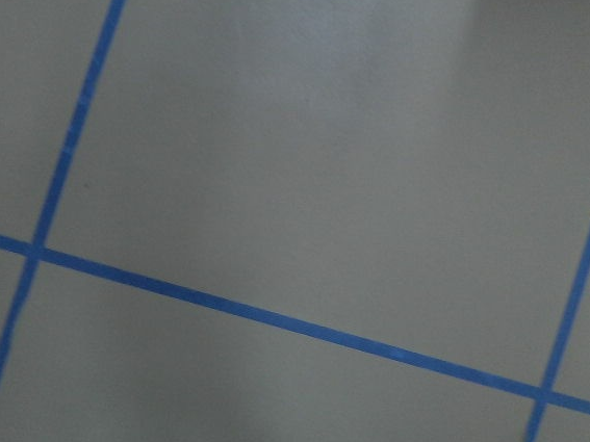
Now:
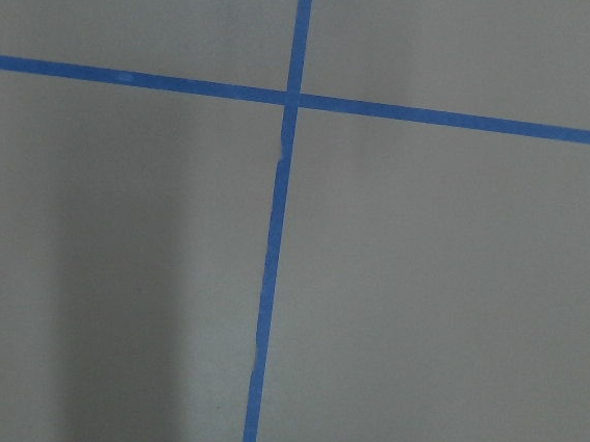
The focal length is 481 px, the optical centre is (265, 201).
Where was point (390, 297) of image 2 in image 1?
out of view
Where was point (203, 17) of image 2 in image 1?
[477, 309]
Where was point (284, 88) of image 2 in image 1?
[538, 384]
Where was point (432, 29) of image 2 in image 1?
out of view
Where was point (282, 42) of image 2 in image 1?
[544, 342]
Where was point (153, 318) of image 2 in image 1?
out of view
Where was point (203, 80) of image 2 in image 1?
[467, 366]
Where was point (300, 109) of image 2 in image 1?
[548, 405]
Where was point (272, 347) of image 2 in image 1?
out of view
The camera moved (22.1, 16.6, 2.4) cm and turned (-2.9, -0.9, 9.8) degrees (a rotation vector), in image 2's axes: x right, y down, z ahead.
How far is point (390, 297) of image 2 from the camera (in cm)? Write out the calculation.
Same point in image 1: out of view, so can't triangulate
Depth ≈ 35.9 cm
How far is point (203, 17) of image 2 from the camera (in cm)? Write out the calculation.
Same point in image 1: (477, 309)
Lens distortion: small
Corrected for the turn = (477, 309) rotated by (2.9, 0.9, -9.8) degrees = (498, 246)
Shift in x = 498 - 203 = 295 px
Pixels from centre = 498 - 265 = 233 px
Depth = (focal length · move right - pixels from centre · move ahead) / shift = (481 · 22.1 - 233 · 2.4) / 295 = (10630.1 - 559.2) / 295 = 10070.9 / 295 = 34.1 cm
